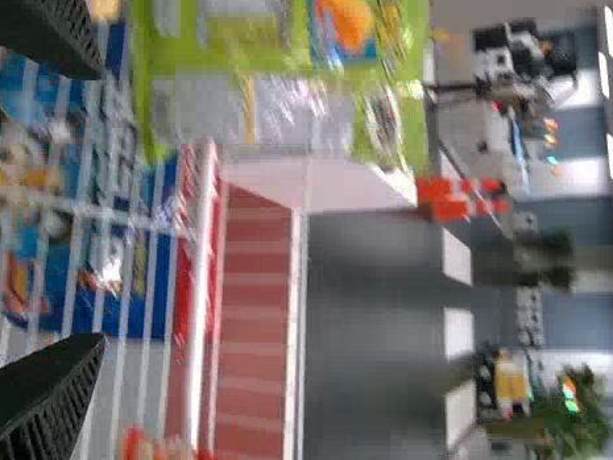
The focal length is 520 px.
Distance, pixel (368, 83) to pixel (38, 0) (mm)? Number only.
272
Range to pixel (141, 243) (mm)? Number only.
419
Depth of pixel (128, 143) from the viewer (mm)? Number only.
424
Which sits in front relative to the camera, pixel (38, 0) or pixel (342, 92)?
pixel (38, 0)
